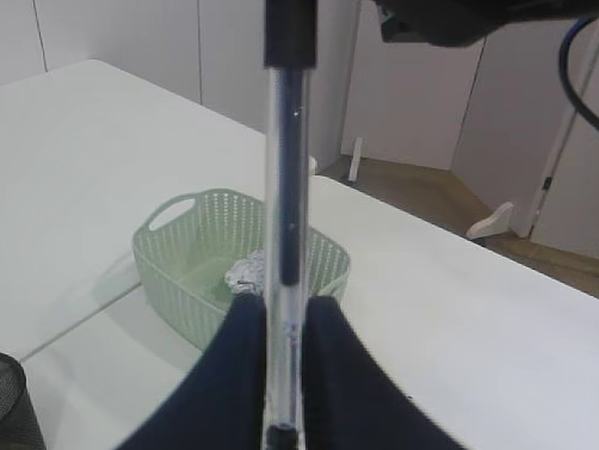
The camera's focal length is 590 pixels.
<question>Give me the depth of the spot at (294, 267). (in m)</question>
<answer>0.108 meters</answer>
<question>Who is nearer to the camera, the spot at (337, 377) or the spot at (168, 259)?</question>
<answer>the spot at (337, 377)</answer>
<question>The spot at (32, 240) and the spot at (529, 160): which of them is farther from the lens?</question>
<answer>the spot at (529, 160)</answer>
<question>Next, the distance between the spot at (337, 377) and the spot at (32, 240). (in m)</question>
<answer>0.721 meters</answer>
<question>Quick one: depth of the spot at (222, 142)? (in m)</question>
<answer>0.945 meters</answer>
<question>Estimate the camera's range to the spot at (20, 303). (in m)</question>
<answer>0.641 meters</answer>
